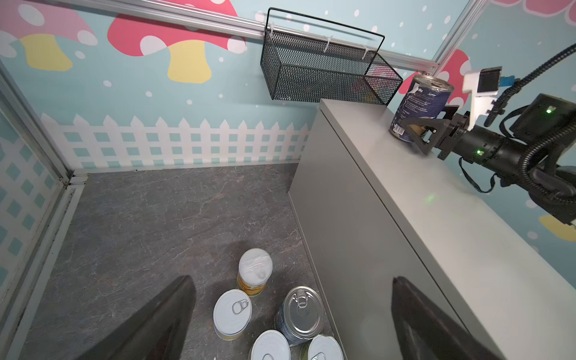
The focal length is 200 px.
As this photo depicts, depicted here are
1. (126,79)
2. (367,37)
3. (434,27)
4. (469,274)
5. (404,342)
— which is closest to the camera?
(404,342)

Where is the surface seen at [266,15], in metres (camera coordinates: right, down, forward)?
(-0.063, -0.372, 0.507)

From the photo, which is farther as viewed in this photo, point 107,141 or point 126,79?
point 107,141

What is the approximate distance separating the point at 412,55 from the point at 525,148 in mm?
537

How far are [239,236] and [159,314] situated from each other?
0.529m

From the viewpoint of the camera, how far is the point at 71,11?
39.8 cm

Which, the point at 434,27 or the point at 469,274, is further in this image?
the point at 434,27

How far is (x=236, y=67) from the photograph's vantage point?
22.23 inches

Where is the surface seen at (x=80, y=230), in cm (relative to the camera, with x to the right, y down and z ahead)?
(-51.0, 12.9, 48.5)

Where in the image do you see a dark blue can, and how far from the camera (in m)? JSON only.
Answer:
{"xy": [419, 107], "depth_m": 0.386}

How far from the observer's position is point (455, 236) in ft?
0.941

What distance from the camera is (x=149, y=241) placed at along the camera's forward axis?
509 millimetres

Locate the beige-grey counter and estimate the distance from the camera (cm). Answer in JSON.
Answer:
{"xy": [442, 224], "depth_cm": 29.8}

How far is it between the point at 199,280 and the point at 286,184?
39.7 cm

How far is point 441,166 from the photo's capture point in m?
0.420

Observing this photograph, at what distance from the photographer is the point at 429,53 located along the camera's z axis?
0.743 metres

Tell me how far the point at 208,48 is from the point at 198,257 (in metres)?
0.500

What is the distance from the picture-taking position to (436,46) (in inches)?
28.78

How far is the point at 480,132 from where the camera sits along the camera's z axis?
356mm
